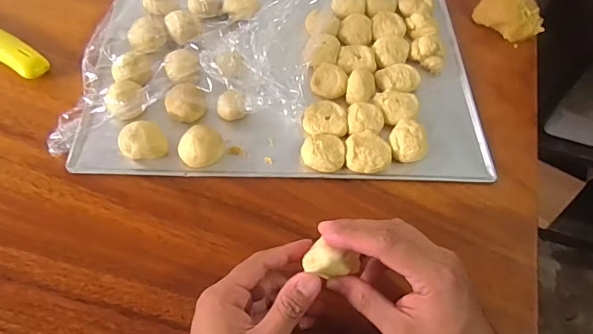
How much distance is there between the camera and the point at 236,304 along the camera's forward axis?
0.321 m

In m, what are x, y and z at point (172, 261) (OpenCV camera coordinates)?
(-0.116, 0.088, 0.409)

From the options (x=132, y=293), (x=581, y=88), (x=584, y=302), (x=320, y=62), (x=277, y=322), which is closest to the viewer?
(x=277, y=322)

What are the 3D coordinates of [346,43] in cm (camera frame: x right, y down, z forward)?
(6.5, -16.1, 57.5)

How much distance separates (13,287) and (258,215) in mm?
227

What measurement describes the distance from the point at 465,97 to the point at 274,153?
10.00 inches

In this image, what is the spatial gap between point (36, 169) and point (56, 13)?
0.830 ft

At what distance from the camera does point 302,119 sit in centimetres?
49.7

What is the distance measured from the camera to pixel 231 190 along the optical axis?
456 mm

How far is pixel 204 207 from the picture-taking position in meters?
0.443

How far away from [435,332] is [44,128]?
1.446 ft

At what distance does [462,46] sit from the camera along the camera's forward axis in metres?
0.599

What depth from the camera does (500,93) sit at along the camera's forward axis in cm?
55.6

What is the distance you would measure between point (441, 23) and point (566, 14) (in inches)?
13.26

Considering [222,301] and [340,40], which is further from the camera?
[340,40]

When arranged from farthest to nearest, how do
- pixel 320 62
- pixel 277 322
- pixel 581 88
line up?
1. pixel 581 88
2. pixel 320 62
3. pixel 277 322

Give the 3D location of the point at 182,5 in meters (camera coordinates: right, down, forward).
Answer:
(-0.153, -0.216, 0.590)

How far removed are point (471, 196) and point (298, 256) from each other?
0.225 m

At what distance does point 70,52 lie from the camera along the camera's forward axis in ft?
1.808

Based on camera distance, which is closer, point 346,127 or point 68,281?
point 68,281

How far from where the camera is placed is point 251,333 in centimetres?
30.3

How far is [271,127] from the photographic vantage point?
0.503 meters
